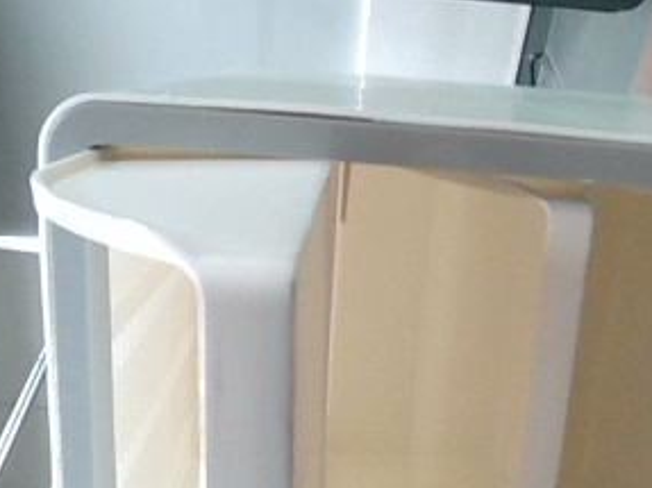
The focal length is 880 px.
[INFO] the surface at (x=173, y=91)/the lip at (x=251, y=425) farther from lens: The surface at (x=173, y=91)
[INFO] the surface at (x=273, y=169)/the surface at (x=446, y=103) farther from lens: The surface at (x=446, y=103)
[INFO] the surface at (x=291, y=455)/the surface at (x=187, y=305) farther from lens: The surface at (x=187, y=305)
